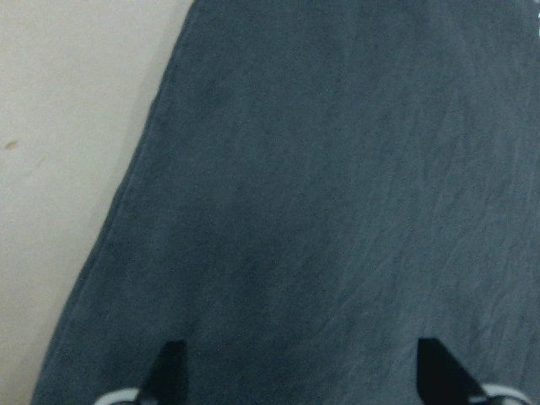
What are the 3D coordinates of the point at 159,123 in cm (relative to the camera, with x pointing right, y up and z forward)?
(-5.7, 4.2, 20.2)

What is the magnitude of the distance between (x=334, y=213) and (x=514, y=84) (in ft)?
0.75

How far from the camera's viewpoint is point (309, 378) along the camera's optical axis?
0.712ft

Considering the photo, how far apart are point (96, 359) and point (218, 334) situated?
0.06 metres

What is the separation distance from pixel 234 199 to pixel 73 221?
7.9cm

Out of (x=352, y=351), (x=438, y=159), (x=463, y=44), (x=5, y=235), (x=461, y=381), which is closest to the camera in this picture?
(x=461, y=381)

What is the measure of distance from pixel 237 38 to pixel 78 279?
159 mm

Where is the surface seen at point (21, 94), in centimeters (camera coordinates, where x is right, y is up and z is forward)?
(-11.3, 5.0, 17.7)

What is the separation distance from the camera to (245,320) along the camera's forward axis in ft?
0.68

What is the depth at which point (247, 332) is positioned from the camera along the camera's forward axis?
206 millimetres

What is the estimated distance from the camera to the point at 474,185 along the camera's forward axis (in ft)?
0.99

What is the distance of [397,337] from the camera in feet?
0.81

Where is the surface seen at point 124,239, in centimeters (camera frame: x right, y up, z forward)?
(-6.9, -1.6, 18.5)

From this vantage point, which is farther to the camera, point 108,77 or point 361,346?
point 361,346

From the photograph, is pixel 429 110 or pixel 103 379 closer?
pixel 103 379

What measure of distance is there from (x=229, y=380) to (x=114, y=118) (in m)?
0.14

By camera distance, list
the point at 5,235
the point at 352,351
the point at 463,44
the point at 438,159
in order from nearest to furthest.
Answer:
1. the point at 5,235
2. the point at 352,351
3. the point at 438,159
4. the point at 463,44

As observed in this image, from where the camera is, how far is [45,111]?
7.11 inches

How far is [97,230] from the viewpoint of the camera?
0.18 metres

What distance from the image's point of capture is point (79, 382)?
0.17m

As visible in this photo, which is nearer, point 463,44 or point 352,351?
point 352,351

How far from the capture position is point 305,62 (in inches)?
9.92

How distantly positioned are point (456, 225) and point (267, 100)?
0.17 metres
